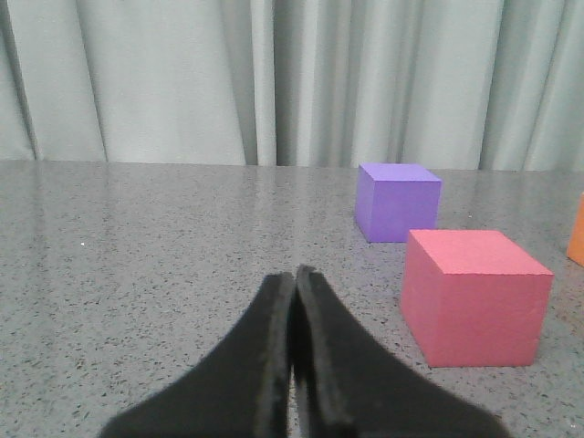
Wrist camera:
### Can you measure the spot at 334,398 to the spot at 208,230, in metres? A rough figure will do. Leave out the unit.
0.37

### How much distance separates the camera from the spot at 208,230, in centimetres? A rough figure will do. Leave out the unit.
42

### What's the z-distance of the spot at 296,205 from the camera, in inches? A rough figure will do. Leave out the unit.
20

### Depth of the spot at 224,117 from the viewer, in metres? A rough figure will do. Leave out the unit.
0.64

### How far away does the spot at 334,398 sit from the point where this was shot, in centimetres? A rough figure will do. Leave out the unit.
6

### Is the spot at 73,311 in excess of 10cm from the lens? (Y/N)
Y.

